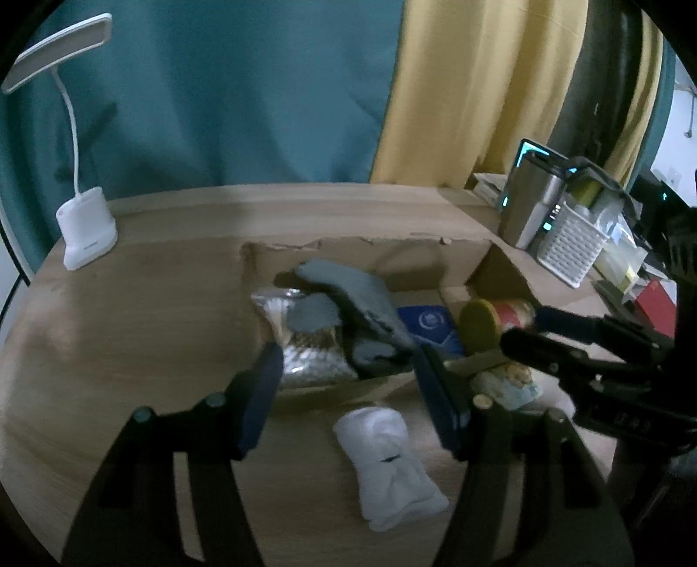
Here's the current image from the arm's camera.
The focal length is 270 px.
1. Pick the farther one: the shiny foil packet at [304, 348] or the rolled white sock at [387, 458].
The shiny foil packet.
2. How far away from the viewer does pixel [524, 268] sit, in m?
0.361 m.
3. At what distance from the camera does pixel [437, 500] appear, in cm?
11.9 cm.
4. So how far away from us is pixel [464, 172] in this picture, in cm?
53.3 cm.
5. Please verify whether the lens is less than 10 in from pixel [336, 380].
Yep.
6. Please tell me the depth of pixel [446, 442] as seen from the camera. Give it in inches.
2.8 in.
